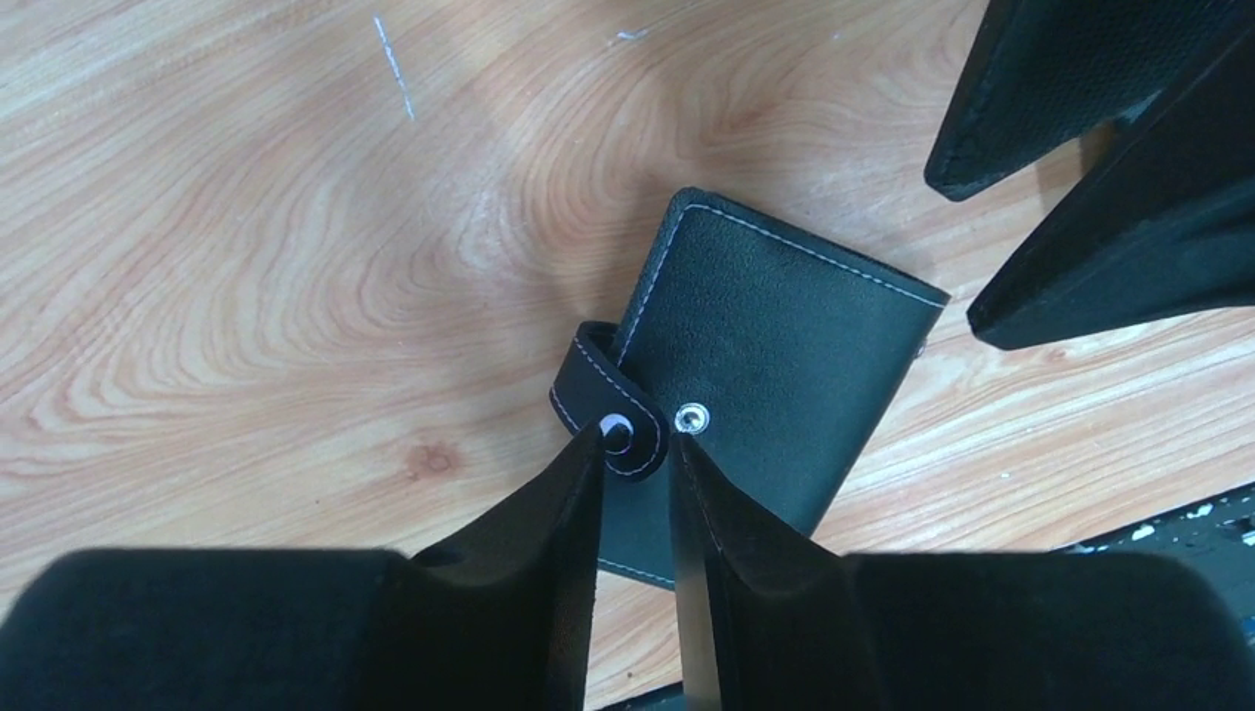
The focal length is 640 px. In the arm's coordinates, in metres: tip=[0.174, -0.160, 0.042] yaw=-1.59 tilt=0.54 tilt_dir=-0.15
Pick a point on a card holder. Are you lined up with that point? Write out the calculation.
Card holder: pixel (755, 356)
Where the gripper would land: (635, 440)
Gap right in the picture ≈ 0.031 m
Gap up in the picture ≈ 0.015 m
Picture right, in the arm's axes = (cos(yaw), sin(yaw)) = (cos(-1.59), sin(-1.59)) = (-0.019, -1.000)
Picture up, in the arm's axes = (-sin(yaw), cos(yaw)) = (1.000, -0.019)
Move = gap right · picture right + gap up · picture up = 0.031 · (-0.019, -1.000) + 0.015 · (1.000, -0.019) = (0.014, -0.031) m
Target = tip + move = (0.174, -0.160) + (0.014, -0.031) = (0.188, -0.191) m
Length of the move = √(0.014² + (-0.031)²) = 0.034 m
Lined up (within 0.02 m)? 0.034 ≥ 0.02, so no
